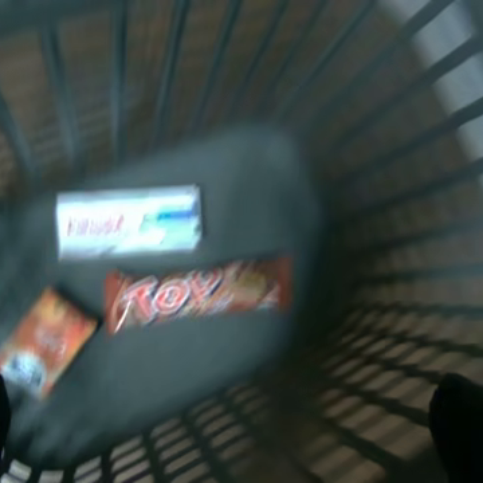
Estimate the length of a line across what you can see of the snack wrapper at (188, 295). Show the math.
True size ≈ 18.0 cm
Edge pixels: (104, 304), (290, 286)
Size in pixels = √((290 − 104)² + (304 − 286)²) = 187 px
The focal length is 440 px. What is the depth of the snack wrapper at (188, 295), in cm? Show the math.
Depth = focal length × true size ÷ size in pixels = 440 × 18.0 ÷ 187 = 42.4 cm
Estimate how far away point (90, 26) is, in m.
0.213
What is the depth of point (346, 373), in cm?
33.0
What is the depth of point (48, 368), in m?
0.350
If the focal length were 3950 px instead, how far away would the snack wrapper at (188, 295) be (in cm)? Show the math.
Depth = focal length × true size ÷ size in pixels = 3950 × 18.0 ÷ 187 = 380.2 cm
